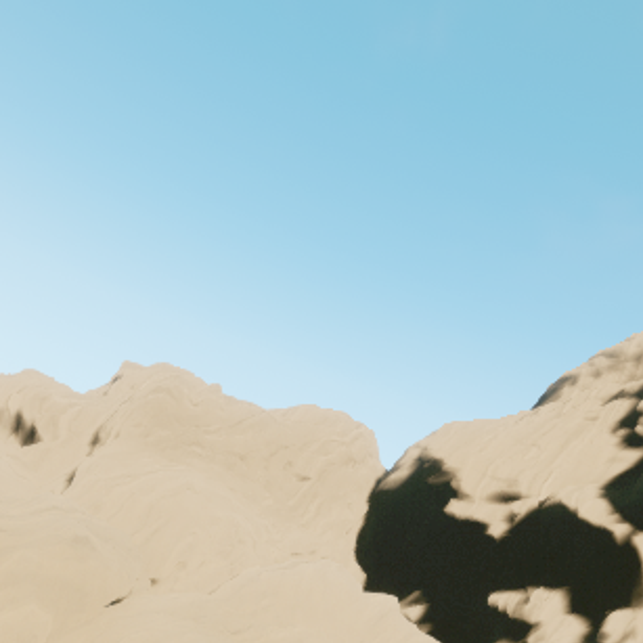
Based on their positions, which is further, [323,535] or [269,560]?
[323,535]

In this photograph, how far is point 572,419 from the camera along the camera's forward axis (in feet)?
155

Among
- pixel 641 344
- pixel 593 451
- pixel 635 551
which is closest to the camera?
pixel 635 551

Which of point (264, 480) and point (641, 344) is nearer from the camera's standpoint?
point (264, 480)

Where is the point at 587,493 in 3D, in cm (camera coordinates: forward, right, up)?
(3643, 1485, -984)

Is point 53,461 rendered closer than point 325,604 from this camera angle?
No

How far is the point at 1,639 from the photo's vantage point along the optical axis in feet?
76.2

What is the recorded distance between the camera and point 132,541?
35.5 metres

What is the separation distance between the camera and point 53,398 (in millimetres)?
48044

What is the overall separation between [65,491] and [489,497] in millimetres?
26540

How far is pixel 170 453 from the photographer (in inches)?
1719

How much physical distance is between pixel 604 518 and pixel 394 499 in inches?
719

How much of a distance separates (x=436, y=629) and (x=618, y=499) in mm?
13448

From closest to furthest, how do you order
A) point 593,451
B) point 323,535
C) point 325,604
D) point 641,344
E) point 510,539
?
point 325,604 < point 510,539 < point 593,451 < point 323,535 < point 641,344

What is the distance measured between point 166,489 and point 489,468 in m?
21.2

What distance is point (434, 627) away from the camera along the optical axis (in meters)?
39.3

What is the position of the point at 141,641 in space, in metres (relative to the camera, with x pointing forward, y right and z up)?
(25.09, -7.18, -12.87)

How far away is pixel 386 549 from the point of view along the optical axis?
4778cm

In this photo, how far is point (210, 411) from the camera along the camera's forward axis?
5096 centimetres

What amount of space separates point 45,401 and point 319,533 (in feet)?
71.9

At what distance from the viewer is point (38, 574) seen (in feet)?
85.4

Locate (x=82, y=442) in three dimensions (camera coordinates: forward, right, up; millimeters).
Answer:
(46209, -16762, -8862)

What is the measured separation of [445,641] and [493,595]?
15.3ft
